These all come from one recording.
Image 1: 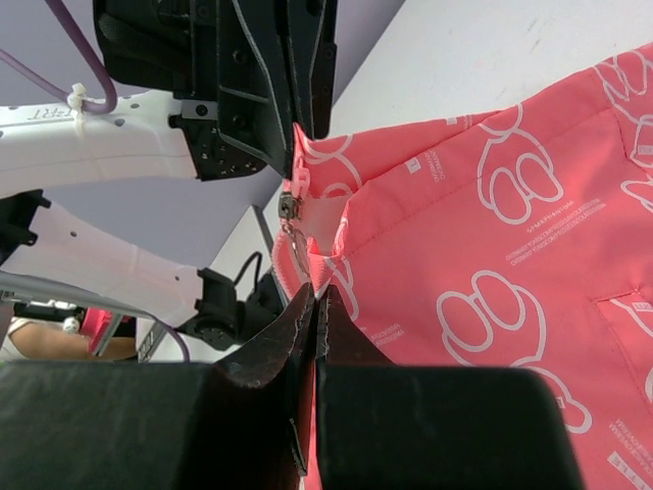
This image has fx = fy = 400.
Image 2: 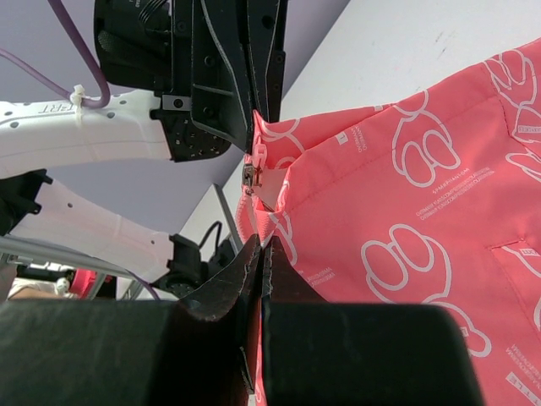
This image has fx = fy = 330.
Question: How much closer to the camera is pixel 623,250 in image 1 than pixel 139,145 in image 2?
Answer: 0.079 m

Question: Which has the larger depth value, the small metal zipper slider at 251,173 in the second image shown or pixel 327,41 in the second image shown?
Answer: pixel 327,41 in the second image shown

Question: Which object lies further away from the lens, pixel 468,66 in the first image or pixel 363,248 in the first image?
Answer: pixel 468,66 in the first image

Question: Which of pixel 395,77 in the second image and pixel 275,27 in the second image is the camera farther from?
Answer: pixel 395,77 in the second image

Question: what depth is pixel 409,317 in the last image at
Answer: around 0.033 m

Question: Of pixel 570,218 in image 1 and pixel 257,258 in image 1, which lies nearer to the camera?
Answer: pixel 570,218 in image 1

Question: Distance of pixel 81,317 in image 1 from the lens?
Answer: around 1.404 m

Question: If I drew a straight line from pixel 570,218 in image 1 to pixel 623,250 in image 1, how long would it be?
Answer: around 0.038 m

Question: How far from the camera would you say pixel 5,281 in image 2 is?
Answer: around 0.846 m

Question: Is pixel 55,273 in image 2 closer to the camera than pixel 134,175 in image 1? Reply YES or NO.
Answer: NO

